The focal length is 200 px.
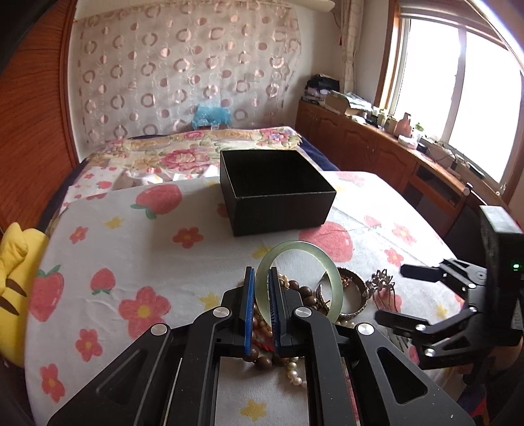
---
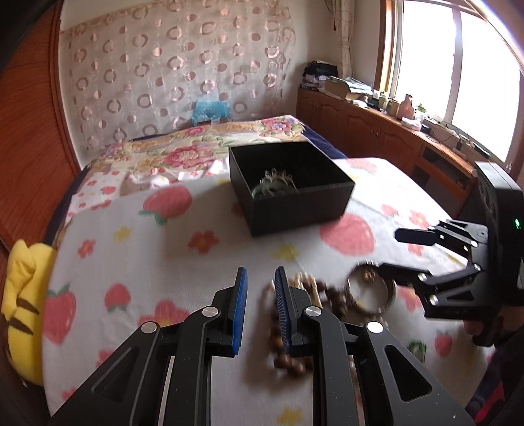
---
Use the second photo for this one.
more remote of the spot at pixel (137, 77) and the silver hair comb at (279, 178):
the spot at pixel (137, 77)
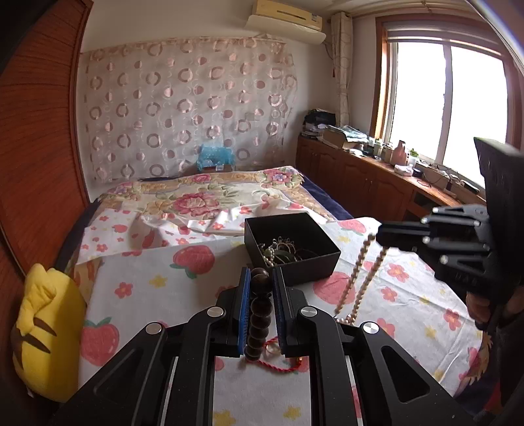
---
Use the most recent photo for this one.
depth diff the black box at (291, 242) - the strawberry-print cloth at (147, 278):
4 inches
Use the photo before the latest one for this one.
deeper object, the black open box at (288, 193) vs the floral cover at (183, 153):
the floral cover
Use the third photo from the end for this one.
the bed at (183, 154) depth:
40 inches
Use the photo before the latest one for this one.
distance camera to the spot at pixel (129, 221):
9 inches
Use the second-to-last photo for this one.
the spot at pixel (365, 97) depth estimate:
53 inches
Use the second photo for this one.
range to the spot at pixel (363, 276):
8 inches
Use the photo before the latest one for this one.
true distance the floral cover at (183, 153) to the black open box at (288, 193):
38 inches
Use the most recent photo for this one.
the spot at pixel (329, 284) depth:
12 inches
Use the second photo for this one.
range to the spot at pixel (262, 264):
8 inches
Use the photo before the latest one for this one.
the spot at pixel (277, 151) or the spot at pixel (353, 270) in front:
the spot at pixel (353, 270)
